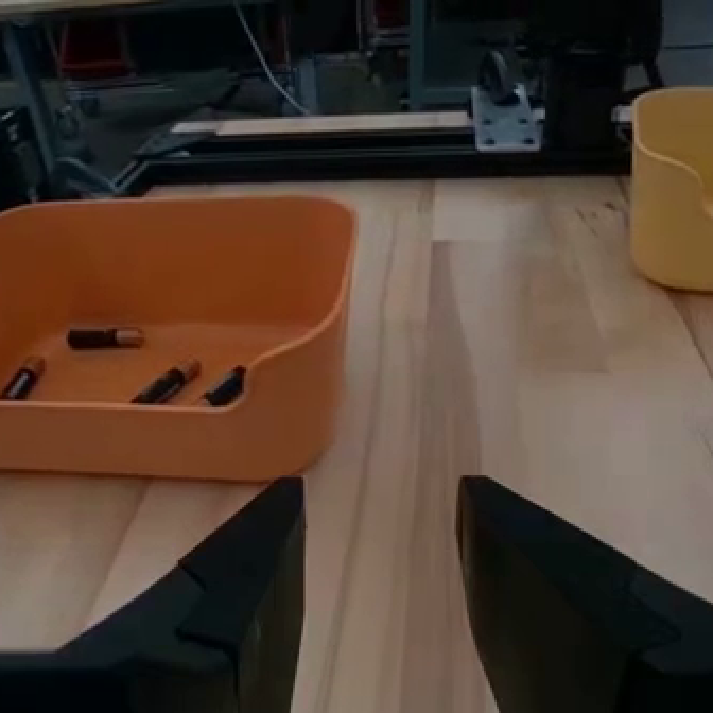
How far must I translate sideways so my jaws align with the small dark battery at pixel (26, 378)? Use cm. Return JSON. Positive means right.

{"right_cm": -16.3}

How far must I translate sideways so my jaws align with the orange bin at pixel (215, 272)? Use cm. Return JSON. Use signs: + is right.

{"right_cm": -6.5}

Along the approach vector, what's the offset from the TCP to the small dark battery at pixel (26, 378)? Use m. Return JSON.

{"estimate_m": 0.247}

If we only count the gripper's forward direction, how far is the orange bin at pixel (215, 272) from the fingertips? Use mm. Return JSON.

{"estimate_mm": 280}

